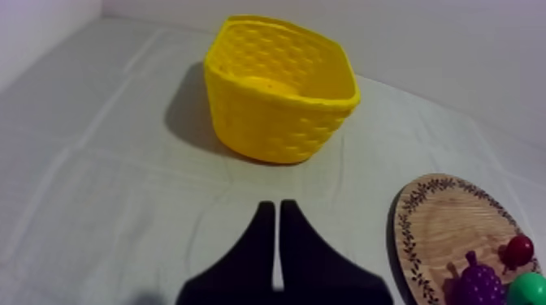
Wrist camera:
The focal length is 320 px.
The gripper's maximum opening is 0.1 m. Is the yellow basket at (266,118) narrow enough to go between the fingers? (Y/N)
N.
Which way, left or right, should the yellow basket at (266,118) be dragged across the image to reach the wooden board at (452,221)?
Right.
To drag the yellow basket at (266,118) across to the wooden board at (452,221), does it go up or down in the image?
Down.
